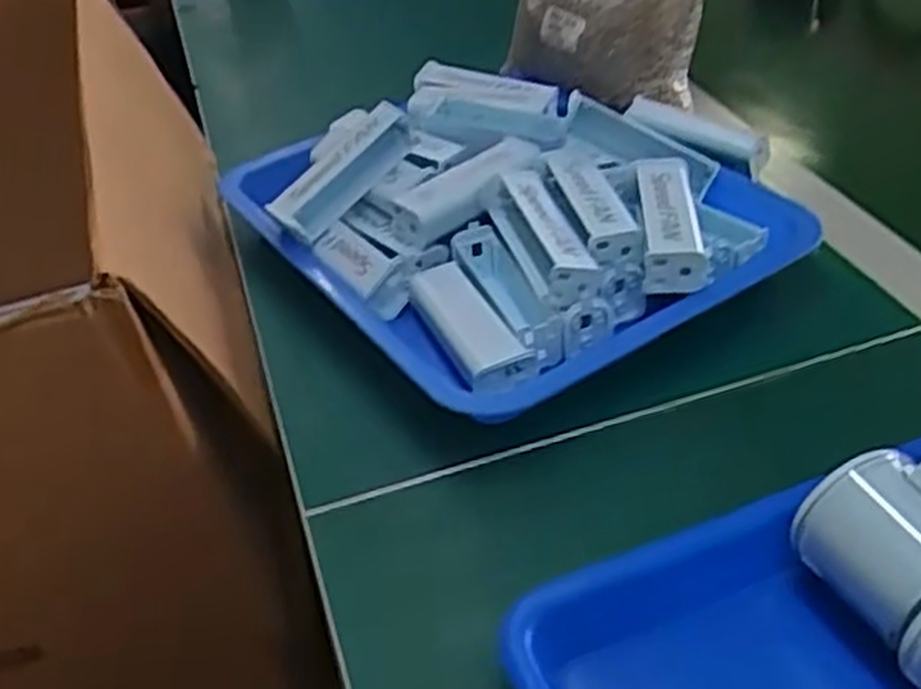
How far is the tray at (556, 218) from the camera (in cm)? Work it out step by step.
Endpoints: (223, 177), (817, 244)
Real size ≈ 38.1 cm
Apparent size = √((817 − 223)² + (244 − 177)²) = 598 px
Focal length ≈ 970 px
Distance from the camera = focal length × real size / apparent size = 970 × 38.1 / 598 = 61.8 cm
